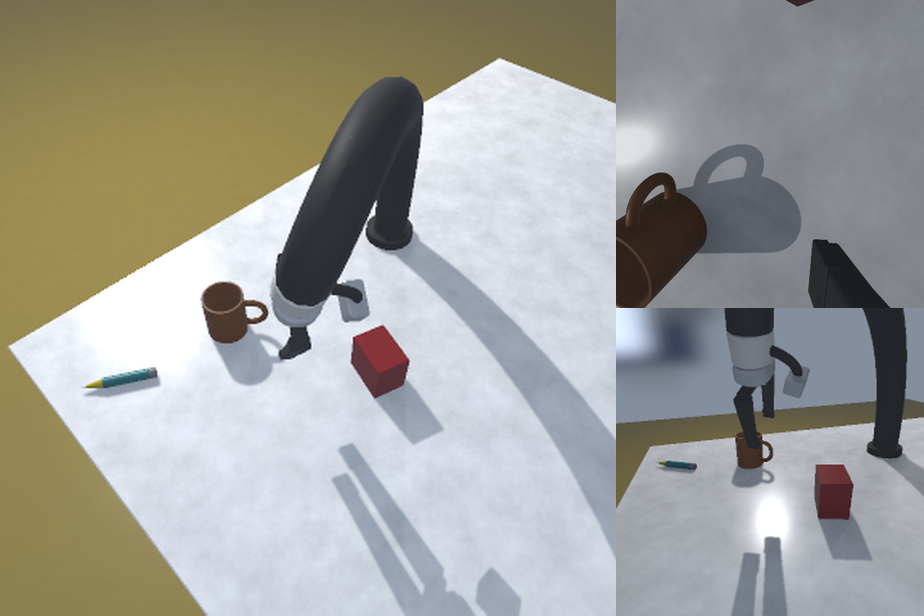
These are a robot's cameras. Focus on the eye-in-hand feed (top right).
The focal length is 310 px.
The lateral correction needed for the mug is to the left.
The forward offset of the mug from the gripper's fingertips along the tool axis is 10 cm.
